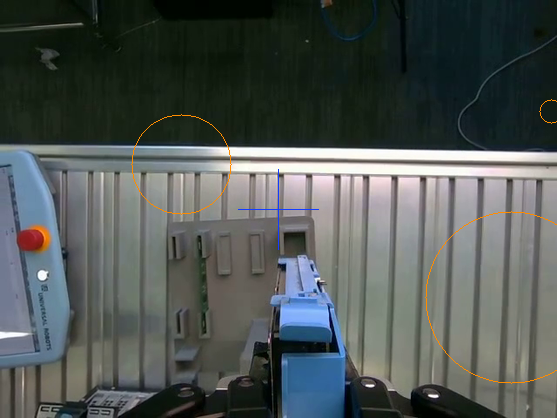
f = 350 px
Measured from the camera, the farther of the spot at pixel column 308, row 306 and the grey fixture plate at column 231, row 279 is the grey fixture plate at column 231, row 279.
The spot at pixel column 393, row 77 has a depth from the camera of 131 centimeters.
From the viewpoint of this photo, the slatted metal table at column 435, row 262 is 48 centimeters away.
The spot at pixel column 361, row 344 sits 49 centimeters from the camera.
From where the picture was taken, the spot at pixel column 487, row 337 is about 49 centimeters away.
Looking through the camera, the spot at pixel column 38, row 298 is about 46 centimeters away.
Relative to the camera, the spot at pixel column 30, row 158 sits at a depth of 46 centimeters.
